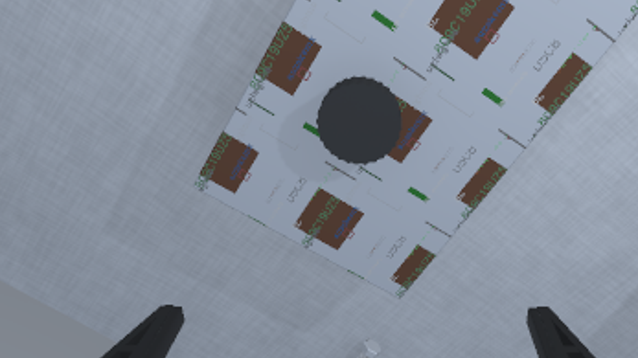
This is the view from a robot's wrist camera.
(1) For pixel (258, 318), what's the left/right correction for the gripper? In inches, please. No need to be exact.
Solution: left by 3
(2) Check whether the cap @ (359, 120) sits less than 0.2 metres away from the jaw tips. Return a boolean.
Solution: true
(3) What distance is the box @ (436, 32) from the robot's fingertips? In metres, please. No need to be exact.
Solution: 0.14
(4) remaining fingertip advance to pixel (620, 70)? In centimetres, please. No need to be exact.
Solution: 18
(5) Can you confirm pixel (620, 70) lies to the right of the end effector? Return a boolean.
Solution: true
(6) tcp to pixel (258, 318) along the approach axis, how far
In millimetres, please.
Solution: 177
